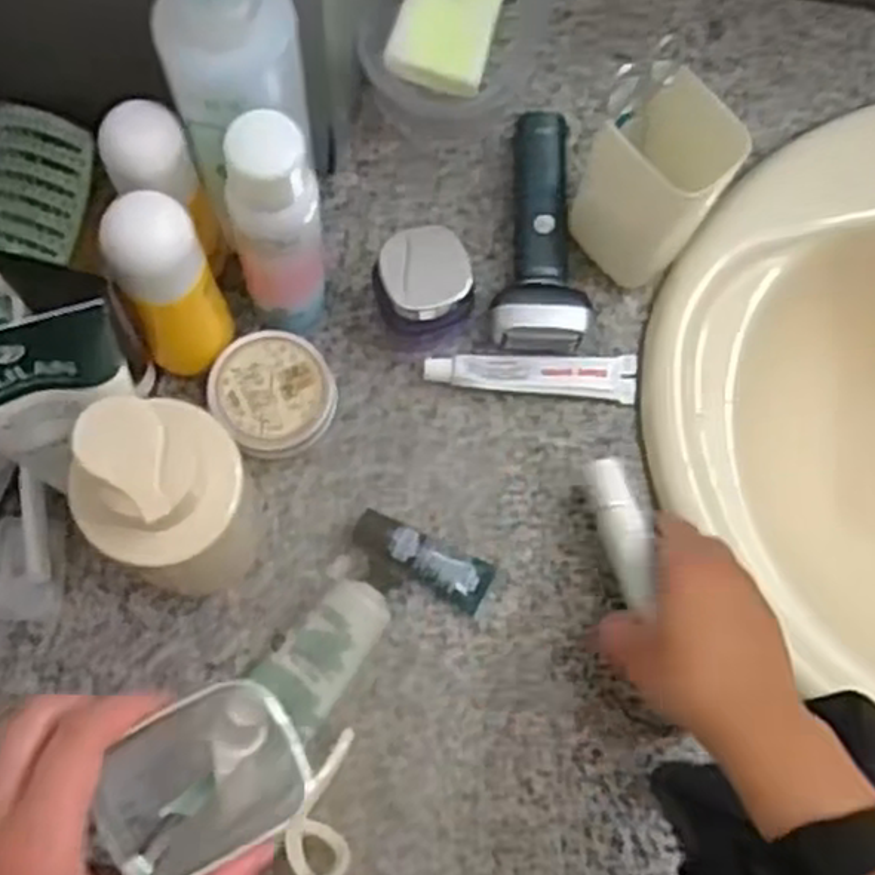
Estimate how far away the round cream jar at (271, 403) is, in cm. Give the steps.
Edges: (205, 395), (338, 395)
Real span: about 7.5 cm
Span in pixels = 338 - 205 = 133 px
Focal length: about 1060 px
Distance from the camera = focal length * real span / span in pixels = 1060 * 7.5 / 133 = 59.8 cm
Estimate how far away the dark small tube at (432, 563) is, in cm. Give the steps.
Edges: (352, 527), (488, 593)
Real span: about 8.5 cm
Span in pixels = sqrt((488 - 352)^2 + (593 - 527)^2) = 151 px
Distance from the camera = focal length * real span / span in pixels = 1060 * 8.5 / 151 = 59.7 cm
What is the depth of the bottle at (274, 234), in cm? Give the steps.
Edges: (263, 108), (290, 331)
Real span: about 11.6 cm
Span in pixels = sqrt((290 - 263)^2 + (331 - 108)^2) = 225 px
Distance from the camera = focal length * real span / span in pixels = 1060 * 11.6 / 225 = 54.6 cm
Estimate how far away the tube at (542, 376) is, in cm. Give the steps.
Edges: (424, 379), (637, 380)
Real span: about 12.5 cm
Span in pixels = sqrt((637 - 424)^2 + (380 - 379)^2) = 213 px
Distance from the camera = focal length * real span / span in pixels = 1060 * 12.5 / 213 = 62.2 cm
